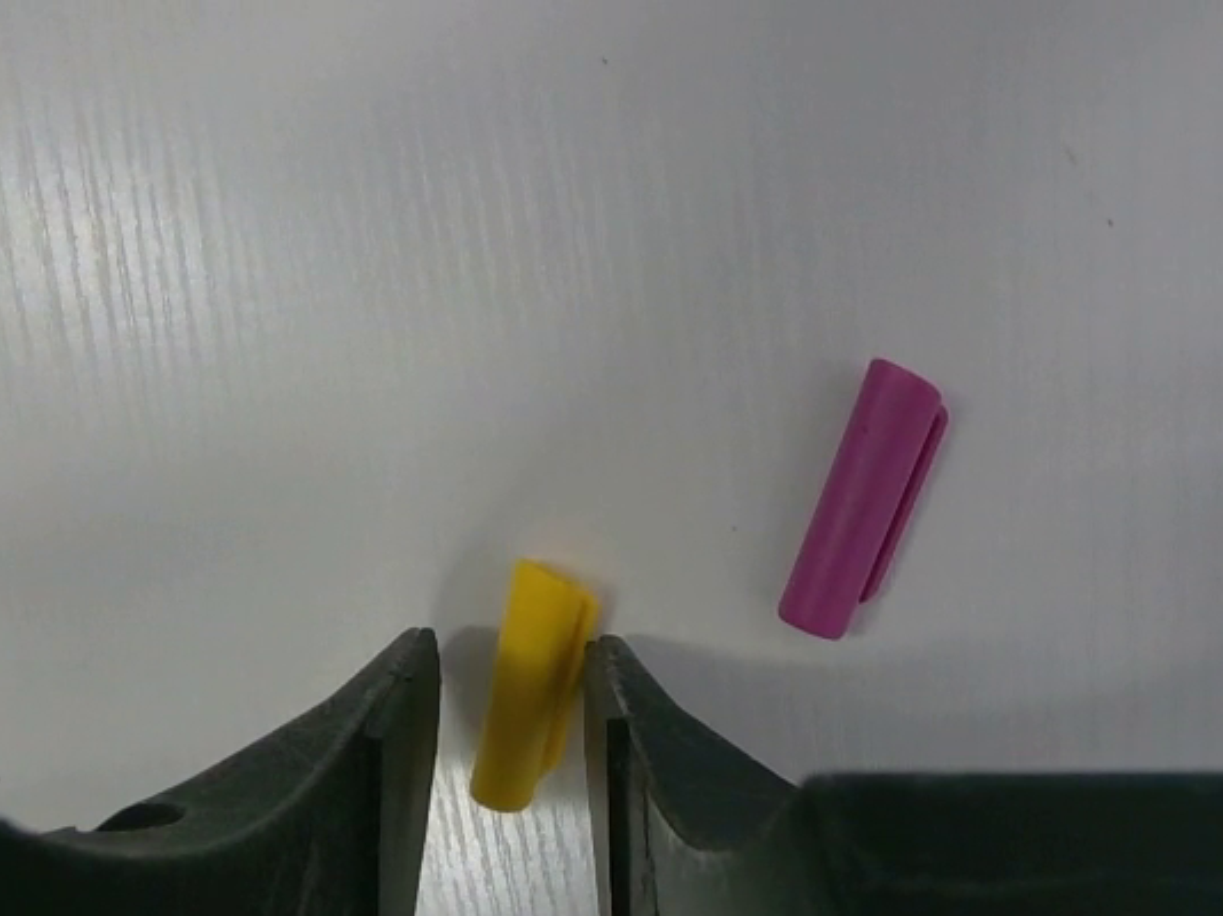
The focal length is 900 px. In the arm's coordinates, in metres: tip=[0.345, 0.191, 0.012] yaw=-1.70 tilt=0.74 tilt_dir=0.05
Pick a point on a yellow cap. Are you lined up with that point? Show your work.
Yellow cap: at (534, 690)
Where the gripper would land if lowered vertically: (527, 644)
Gap right in the image ≈ 0.002 m
Gap up in the image ≈ -0.007 m
Image right, in the arm's axes = (cos(yaw), sin(yaw)) = (cos(-1.70), sin(-1.70)) = (-0.129, -0.992)
Image up, in the arm's axes = (-sin(yaw), cos(yaw)) = (0.992, -0.129)
Move = gap right × image right + gap up × image up = 0.002 × (-0.129, -0.992) + (-0.007) × (0.992, -0.129) = (-0.007, -0.001) m
Target = tip + move = (0.345, 0.191) + (-0.007, -0.001) = (0.338, 0.190) m
Length of the move = √((-0.007)² + (-0.001)²) = 0.007 m
Lined up (within 0.02 m)? 0.007 < 0.02, so yes
